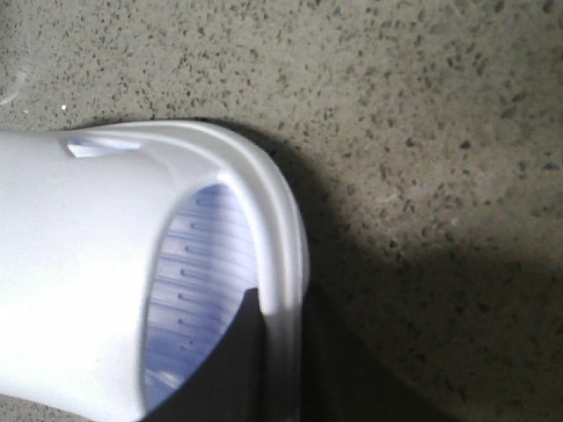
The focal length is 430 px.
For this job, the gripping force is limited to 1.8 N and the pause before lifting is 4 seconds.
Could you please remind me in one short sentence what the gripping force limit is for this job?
The gripping force limit is 1.8 N.

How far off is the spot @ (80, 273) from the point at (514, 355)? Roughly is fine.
Straight line: 11cm.

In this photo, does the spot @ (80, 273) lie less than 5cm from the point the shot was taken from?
no

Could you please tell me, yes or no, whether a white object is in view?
Yes, there is a white object in view.

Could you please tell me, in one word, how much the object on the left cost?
Unknown

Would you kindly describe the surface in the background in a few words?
Greyish-brown with dark speckles

